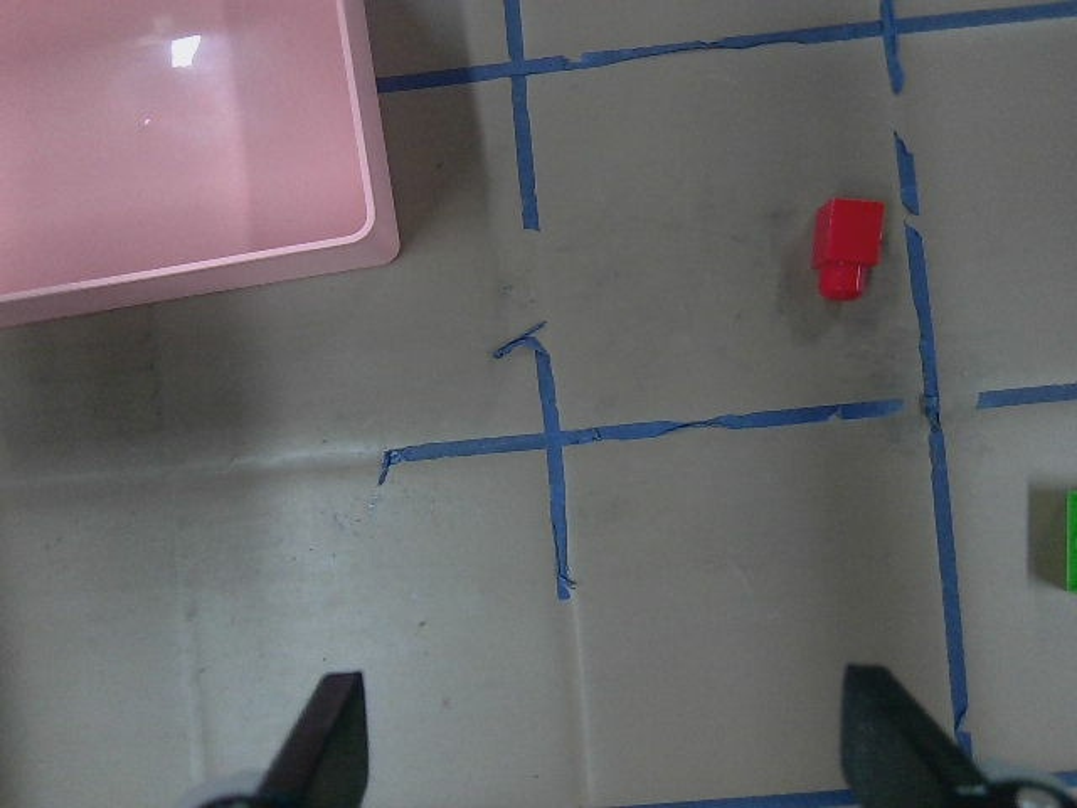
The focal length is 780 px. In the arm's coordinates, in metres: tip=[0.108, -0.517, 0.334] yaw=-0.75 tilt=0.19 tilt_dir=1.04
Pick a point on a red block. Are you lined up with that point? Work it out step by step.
Red block: pixel (847, 223)
Going straight down, the gripper lands at: (587, 536)
Error right in the image: about 0.158 m
Error up in the image: about 0.184 m
Image right, in the arm's axes = (cos(yaw), sin(yaw)) = (cos(-0.75), sin(-0.75)) = (0.732, -0.682)
Image up, in the arm's axes = (-sin(yaw), cos(yaw)) = (0.682, 0.732)
Move = error right * image right + error up * image up = 0.158 * (0.732, -0.682) + 0.184 * (0.682, 0.732) = (0.241, 0.027) m
New position = tip + move = (0.108, -0.517) + (0.241, 0.027) = (0.349, -0.490) m
Distance to move = sqrt(0.241^2 + 0.027^2) = 0.243 m
Lined up (within 0.02 m)? 0.243 >= 0.02, so no
